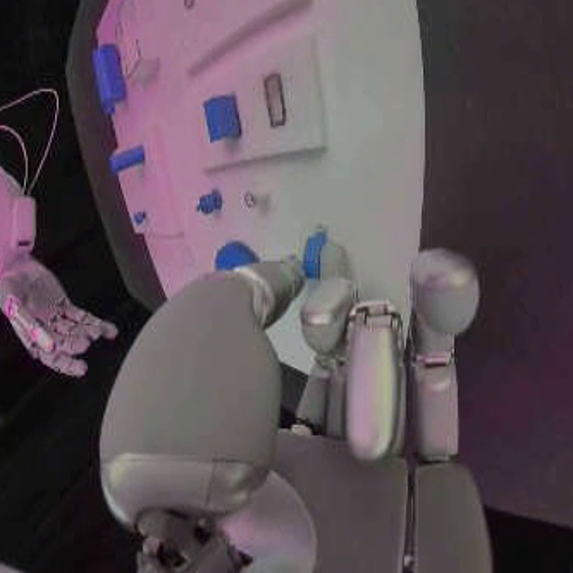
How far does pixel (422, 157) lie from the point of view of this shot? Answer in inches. 4 inches
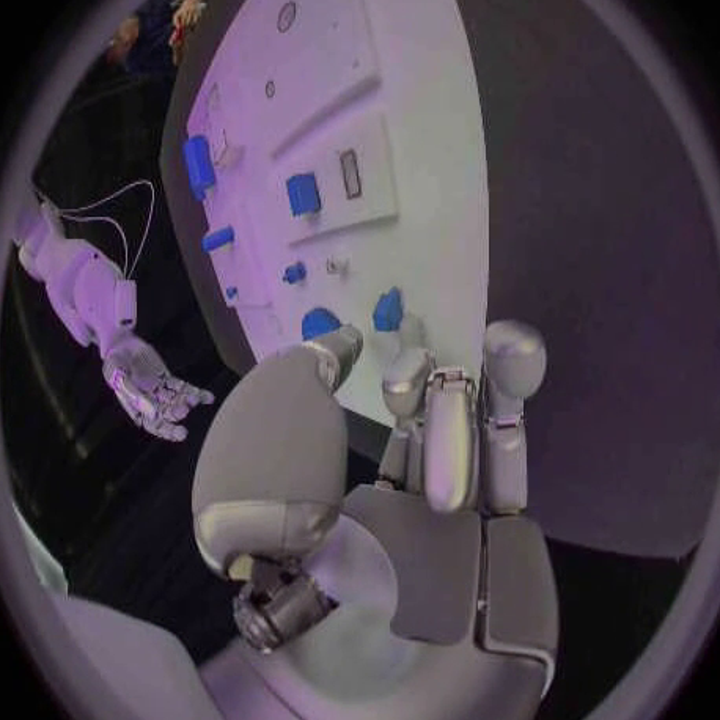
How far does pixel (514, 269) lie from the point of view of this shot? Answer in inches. 4 inches
